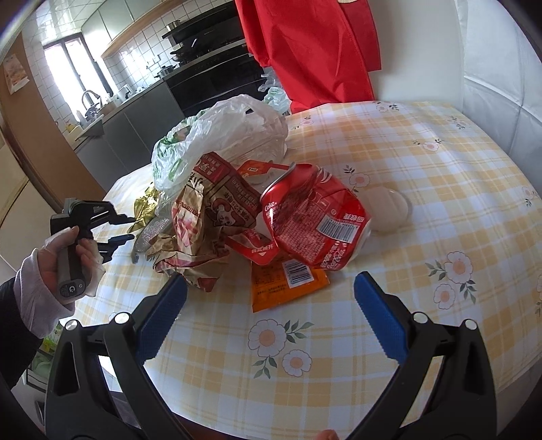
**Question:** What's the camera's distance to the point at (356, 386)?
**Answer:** Its depth is about 12.1 cm.

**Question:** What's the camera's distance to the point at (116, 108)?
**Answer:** Its depth is about 125.0 cm.

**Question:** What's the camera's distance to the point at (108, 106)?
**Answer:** Its depth is about 148.4 cm.

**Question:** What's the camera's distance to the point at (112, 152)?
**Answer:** Its depth is about 125.2 cm.

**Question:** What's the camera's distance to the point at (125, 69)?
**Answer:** Its depth is about 170.2 cm.

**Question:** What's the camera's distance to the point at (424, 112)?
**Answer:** Its depth is about 33.9 cm.

